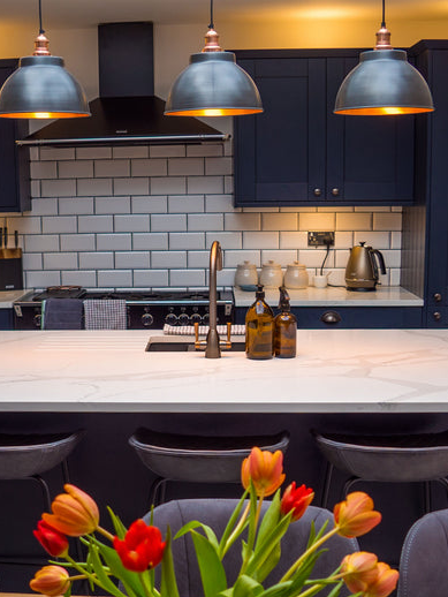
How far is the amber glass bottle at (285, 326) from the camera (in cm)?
307.0
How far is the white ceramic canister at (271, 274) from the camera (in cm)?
536.7
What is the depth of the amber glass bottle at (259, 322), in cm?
304.1
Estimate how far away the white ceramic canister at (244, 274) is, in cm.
533.2
